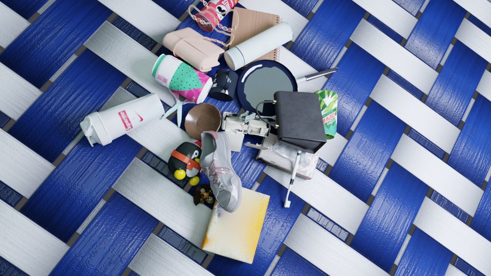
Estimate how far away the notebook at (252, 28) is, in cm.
116.4
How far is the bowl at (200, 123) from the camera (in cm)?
105.0
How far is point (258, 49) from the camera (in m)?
1.078
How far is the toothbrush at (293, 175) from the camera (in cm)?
105.0
